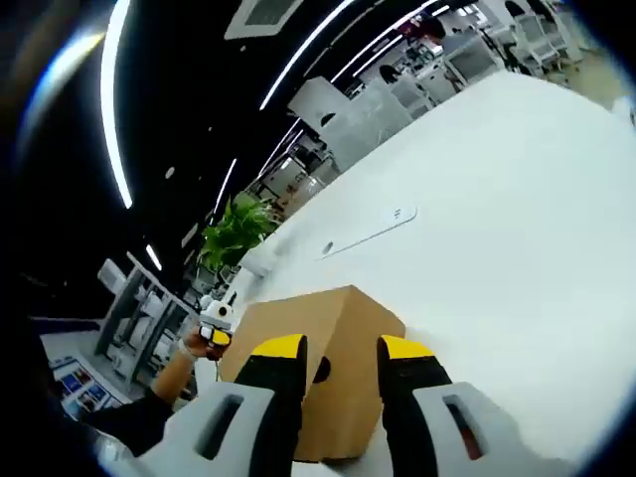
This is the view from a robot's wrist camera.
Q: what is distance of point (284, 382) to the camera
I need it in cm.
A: 6.7 cm
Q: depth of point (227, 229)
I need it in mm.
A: 733 mm
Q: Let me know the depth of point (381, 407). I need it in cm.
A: 14.6 cm
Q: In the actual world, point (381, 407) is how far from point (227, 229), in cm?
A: 76.7 cm
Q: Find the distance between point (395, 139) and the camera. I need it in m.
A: 0.543 m
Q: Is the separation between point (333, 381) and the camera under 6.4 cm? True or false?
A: false
